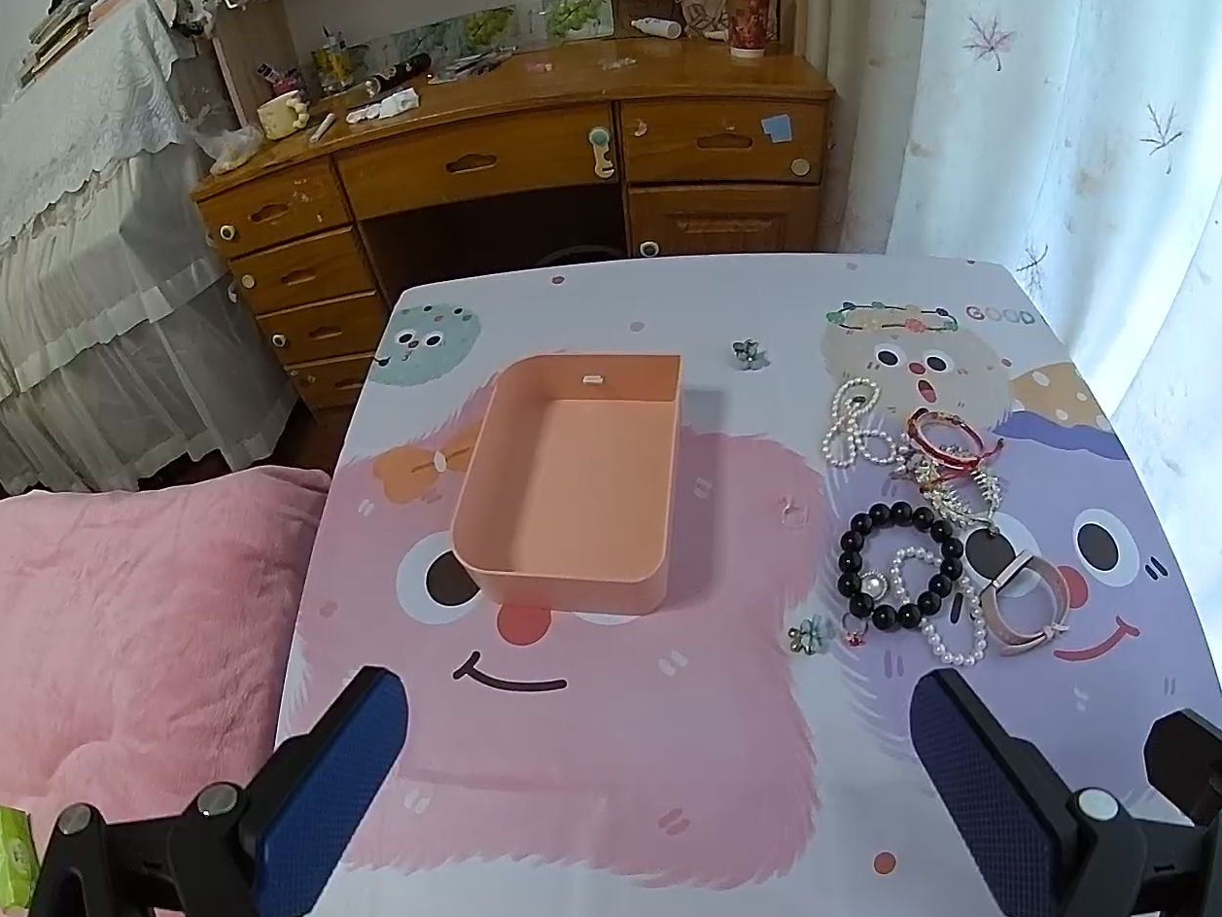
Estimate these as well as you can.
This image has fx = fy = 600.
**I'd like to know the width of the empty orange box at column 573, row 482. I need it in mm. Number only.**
139

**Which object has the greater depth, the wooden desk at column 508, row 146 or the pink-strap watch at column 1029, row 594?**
wooden desk

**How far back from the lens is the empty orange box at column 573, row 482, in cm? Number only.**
41.1

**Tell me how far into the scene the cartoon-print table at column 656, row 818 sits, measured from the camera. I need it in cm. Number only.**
28.6

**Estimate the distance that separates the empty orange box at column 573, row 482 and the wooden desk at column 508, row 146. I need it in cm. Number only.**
72.2

